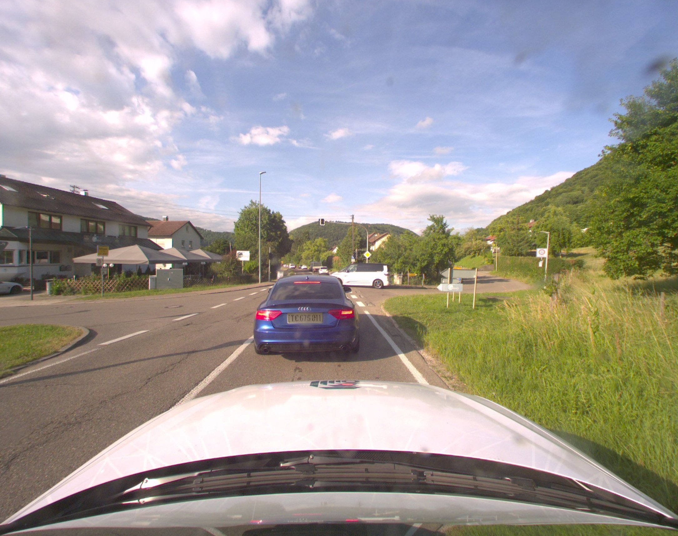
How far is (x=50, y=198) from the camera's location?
29396 mm

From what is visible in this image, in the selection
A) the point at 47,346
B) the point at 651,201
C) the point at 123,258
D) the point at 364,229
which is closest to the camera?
the point at 47,346

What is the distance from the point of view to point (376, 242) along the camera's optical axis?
8010 cm

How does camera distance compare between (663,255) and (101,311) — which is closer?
(663,255)

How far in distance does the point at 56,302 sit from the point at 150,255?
24.7ft

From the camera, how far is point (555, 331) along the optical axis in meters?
5.26

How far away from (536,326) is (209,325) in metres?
7.67

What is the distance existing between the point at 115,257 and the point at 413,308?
2401 cm

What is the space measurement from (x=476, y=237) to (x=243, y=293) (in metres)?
71.7

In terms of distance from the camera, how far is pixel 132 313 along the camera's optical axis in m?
11.5

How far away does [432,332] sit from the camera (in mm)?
6493

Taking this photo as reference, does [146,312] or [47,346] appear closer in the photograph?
[47,346]

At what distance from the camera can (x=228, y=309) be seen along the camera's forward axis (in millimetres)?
11511

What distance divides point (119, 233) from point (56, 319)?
29699mm

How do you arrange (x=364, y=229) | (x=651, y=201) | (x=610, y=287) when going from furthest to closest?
1. (x=364, y=229)
2. (x=610, y=287)
3. (x=651, y=201)

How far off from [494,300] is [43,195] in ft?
134

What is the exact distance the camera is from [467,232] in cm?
7895

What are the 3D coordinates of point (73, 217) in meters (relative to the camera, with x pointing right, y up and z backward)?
(-26.42, 4.93, -29.43)

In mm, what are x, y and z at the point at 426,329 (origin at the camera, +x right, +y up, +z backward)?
(2061, -1442, -7264)

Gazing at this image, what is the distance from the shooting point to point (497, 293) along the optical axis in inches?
761

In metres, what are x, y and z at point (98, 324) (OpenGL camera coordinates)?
(-7.66, -1.78, -9.47)

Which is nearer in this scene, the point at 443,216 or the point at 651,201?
the point at 651,201

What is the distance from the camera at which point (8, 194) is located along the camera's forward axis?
25377 mm
